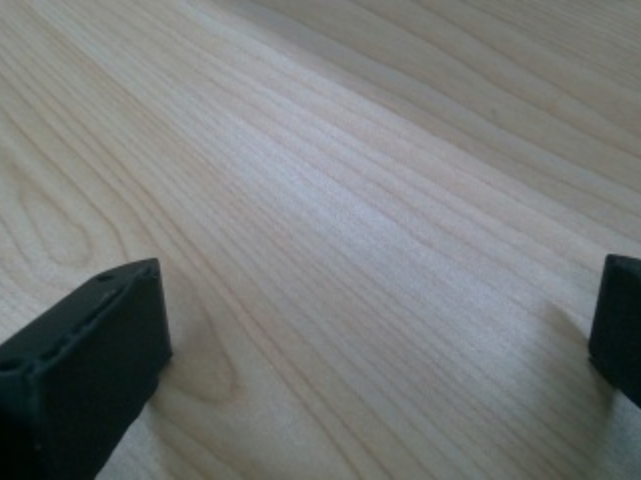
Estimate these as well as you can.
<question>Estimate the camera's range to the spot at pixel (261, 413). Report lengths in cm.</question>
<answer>9.2 centimeters.</answer>
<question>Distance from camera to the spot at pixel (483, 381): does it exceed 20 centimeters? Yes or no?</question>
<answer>No.</answer>
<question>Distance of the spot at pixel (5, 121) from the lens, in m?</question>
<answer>0.129 meters.</answer>
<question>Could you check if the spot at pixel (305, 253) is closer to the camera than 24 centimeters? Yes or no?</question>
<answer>Yes.</answer>
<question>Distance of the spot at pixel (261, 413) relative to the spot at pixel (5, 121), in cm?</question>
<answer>11.2 centimeters.</answer>
